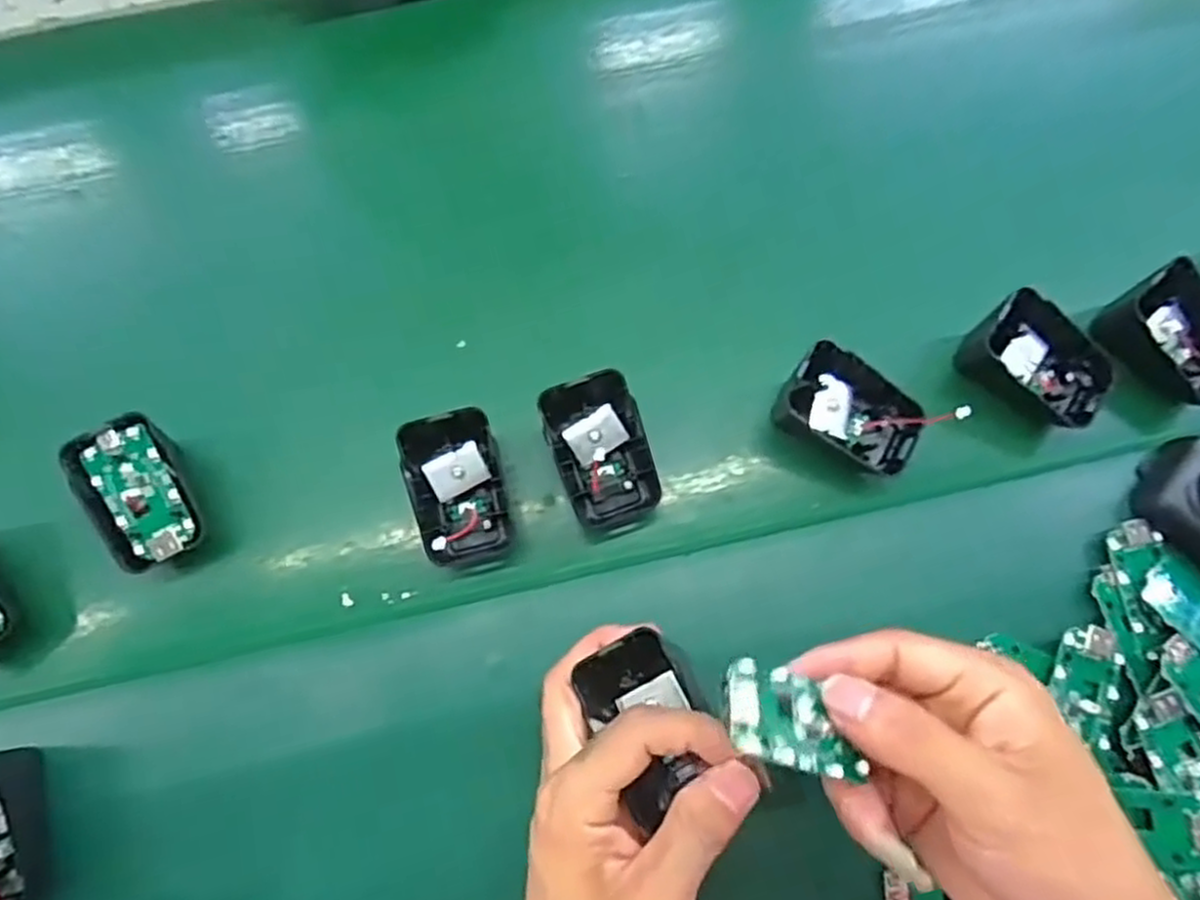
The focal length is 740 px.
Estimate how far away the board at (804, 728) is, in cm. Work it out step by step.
Endpoints: (726, 722), (866, 760)
Real span ~ 4.8 cm
Span in pixels = sqrt((866 - 726)**2 + (760 - 722)**2) = 145 px
Distance = focal length * real span / span in pixels = 740 * 4.8 / 145 = 24.5 cm
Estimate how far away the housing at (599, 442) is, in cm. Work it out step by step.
Endpoints: (576, 379), (626, 526)
Real span ~ 7.5 cm
Span in pixels = sqrt((626 - 576)**2 + (526 - 379)**2) = 155 px
Distance = focal length * real span / span in pixels = 740 * 7.5 / 155 = 35.8 cm
